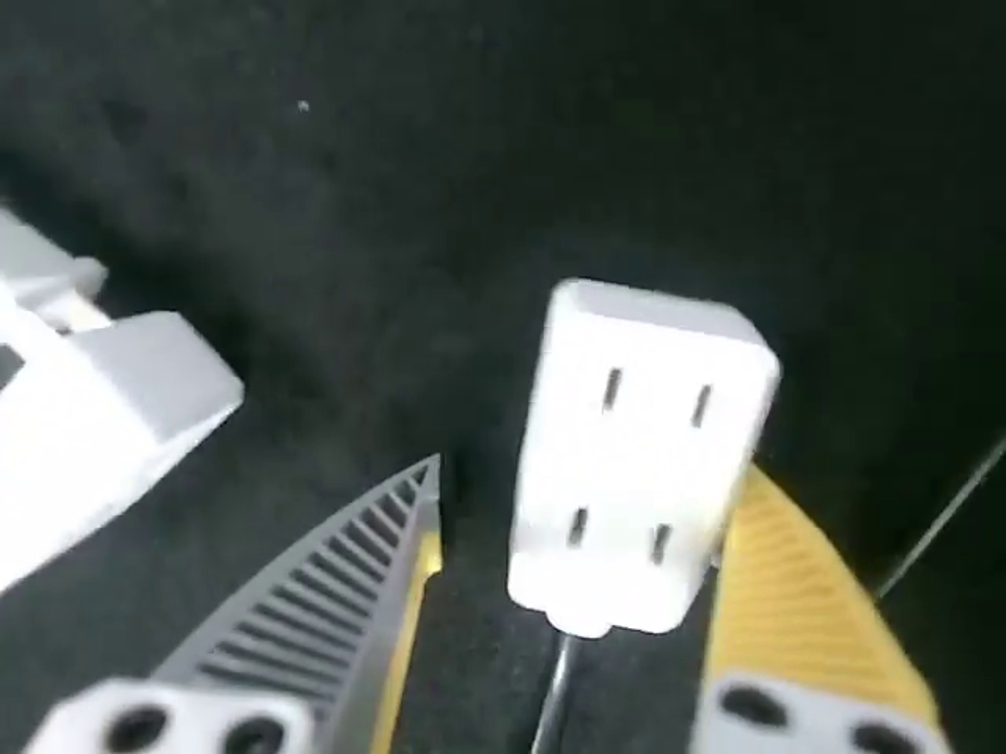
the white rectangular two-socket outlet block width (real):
0.029 m
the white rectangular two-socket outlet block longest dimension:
0.050 m
